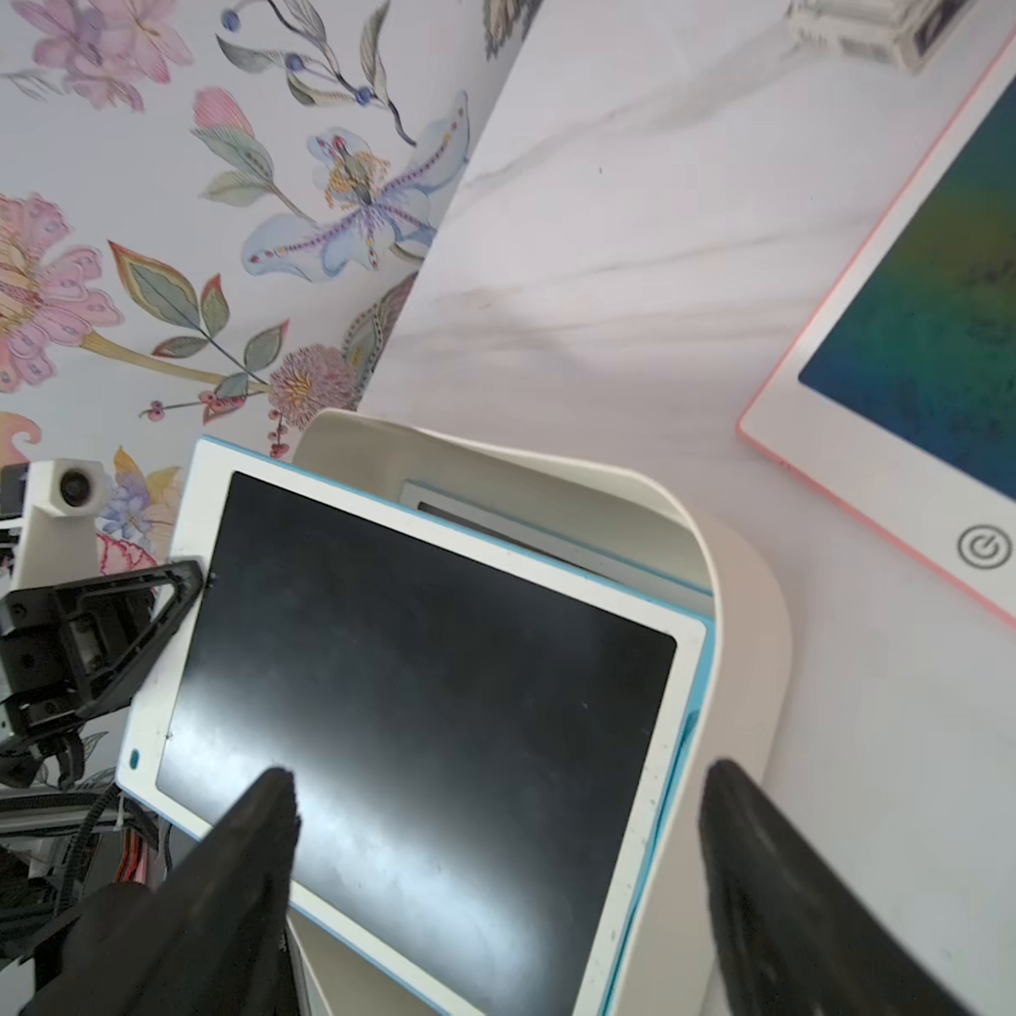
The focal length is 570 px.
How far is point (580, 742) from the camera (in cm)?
21.4
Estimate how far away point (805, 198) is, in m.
0.25
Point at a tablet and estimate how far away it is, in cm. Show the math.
Location: (466, 689)
Edge pixels: (331, 933), (468, 529)
Size in pixels = √((468 - 331)² + (933 - 529)²) = 427 px
Actual size ≈ 18.2 cm
Distance = focal length · actual size / size in pixels = 570 · 18.2 / 427 = 24.3 cm
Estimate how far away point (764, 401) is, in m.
0.24
